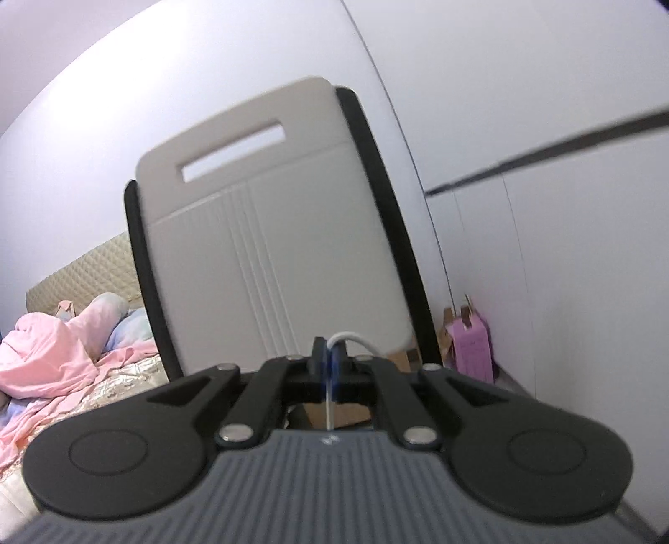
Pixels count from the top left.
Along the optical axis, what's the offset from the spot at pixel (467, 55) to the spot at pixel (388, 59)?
21 inches
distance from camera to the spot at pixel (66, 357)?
24 inches
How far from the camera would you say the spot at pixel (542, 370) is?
26 inches
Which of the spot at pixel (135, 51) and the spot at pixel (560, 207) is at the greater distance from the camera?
the spot at pixel (135, 51)
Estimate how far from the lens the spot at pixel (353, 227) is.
13 inches
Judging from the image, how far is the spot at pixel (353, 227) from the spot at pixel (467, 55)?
23 inches
